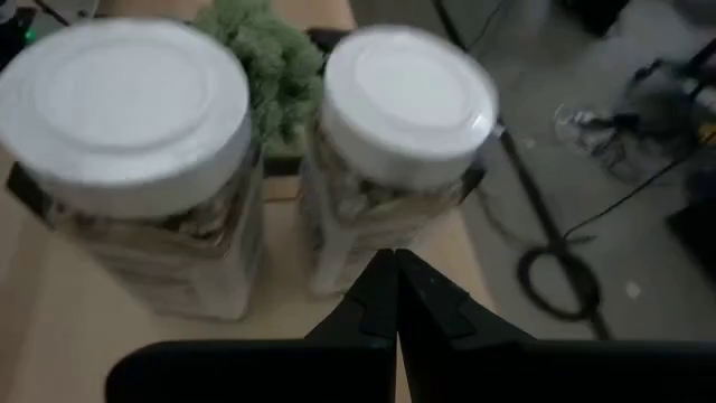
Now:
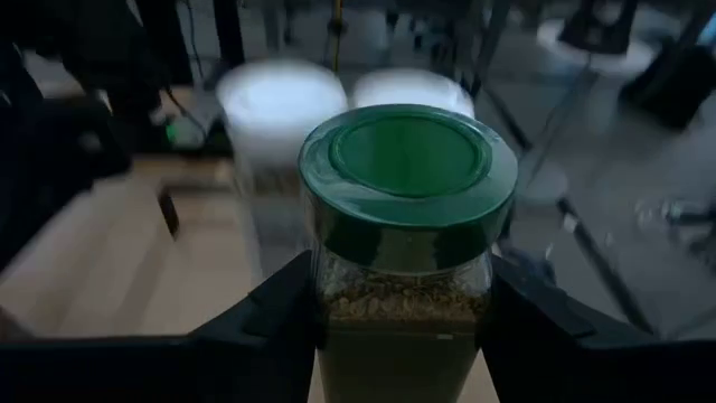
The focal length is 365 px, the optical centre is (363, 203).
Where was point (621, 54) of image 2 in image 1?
out of view
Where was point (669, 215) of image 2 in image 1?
[581, 121]
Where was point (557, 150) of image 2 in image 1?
[490, 54]
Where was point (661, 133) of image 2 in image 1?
[584, 38]
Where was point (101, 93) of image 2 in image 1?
out of view
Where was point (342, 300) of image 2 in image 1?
moved
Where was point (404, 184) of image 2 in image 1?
moved
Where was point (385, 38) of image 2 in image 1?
out of view
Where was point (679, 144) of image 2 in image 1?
[598, 51]
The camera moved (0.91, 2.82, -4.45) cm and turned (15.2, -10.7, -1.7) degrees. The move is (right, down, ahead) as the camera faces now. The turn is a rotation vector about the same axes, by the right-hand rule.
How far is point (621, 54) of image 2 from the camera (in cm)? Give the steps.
In image 1: out of view, so can't triangulate
Depth ≈ 127.1 cm
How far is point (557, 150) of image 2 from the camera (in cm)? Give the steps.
In image 1: (490, 54)
Lens distortion: small
Without the rotation = (490, 54) rotated by (-15.2, 10.7, 1.7) degrees = (564, 155)
Disparity in x = 564 - 557 = 7 px, too small to triangulate
Depth ≈ 205.0 cm
